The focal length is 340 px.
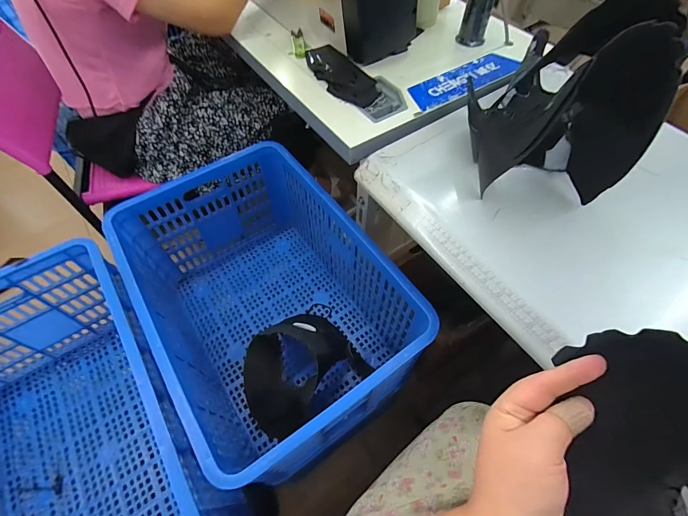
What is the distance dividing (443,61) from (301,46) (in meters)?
0.297

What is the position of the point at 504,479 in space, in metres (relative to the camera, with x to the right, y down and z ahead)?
(0.102, 0.140, 0.218)

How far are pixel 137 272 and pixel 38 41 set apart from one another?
20.01 inches

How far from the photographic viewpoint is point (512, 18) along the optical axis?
206.3 cm

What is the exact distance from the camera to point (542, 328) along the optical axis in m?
0.420

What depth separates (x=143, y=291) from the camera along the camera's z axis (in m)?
0.620

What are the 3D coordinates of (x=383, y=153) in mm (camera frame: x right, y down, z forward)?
(65, -174, 568)

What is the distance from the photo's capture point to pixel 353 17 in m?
0.608

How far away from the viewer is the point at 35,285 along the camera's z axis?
670 mm

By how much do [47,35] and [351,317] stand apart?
0.846 m

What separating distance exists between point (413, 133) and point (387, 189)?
0.390ft

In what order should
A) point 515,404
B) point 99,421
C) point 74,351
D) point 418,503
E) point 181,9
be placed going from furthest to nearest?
1. point 74,351
2. point 99,421
3. point 181,9
4. point 418,503
5. point 515,404

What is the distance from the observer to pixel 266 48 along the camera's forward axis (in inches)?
28.38

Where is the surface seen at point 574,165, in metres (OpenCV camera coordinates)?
(0.335, -0.135, 0.498)

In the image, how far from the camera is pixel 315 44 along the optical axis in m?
0.731

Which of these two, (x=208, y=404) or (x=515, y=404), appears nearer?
(x=515, y=404)

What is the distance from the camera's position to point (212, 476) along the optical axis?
17.64 inches

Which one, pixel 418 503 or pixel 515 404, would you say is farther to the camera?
pixel 418 503

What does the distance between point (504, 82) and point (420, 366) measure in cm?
76.8

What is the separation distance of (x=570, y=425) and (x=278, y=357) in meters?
0.621

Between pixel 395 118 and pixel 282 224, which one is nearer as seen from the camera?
pixel 395 118

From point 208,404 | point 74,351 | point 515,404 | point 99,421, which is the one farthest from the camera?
point 74,351

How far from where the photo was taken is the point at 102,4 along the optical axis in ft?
2.008
